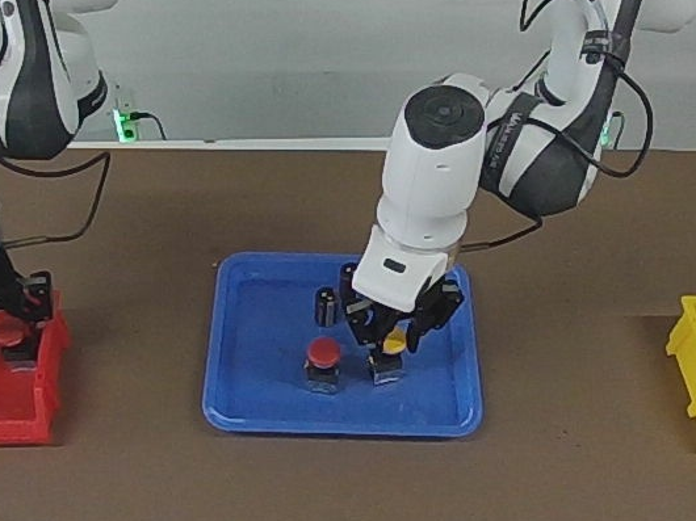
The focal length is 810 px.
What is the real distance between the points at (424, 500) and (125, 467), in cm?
34.9
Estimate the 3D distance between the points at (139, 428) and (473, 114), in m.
0.543
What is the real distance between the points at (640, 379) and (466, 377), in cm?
22.2
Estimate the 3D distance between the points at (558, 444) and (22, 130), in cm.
68.9
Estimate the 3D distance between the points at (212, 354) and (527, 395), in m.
0.396
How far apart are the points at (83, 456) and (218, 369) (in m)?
0.187
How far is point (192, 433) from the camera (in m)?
0.966
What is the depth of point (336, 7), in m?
1.759
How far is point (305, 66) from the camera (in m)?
1.875
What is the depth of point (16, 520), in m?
0.900
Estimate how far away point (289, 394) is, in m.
0.994
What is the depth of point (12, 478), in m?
0.926
